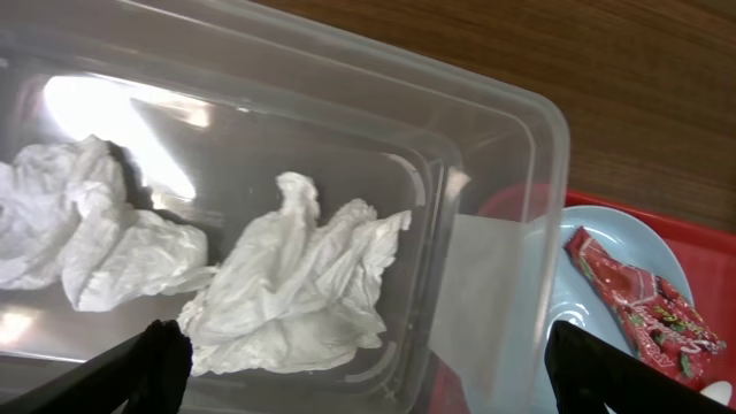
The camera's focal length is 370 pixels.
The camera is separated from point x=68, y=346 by 0.195 meters.
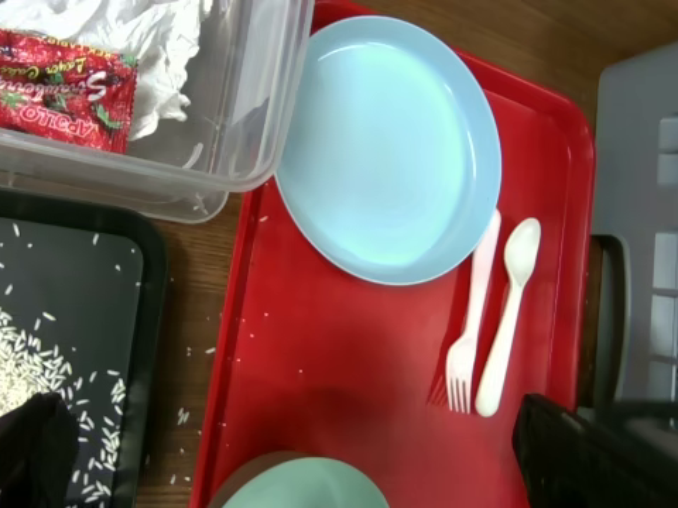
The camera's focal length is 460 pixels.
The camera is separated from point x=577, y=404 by 0.414 meters.
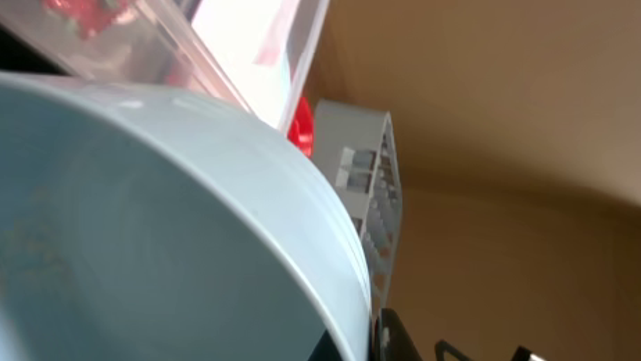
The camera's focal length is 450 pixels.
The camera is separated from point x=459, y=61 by 0.683 meters.
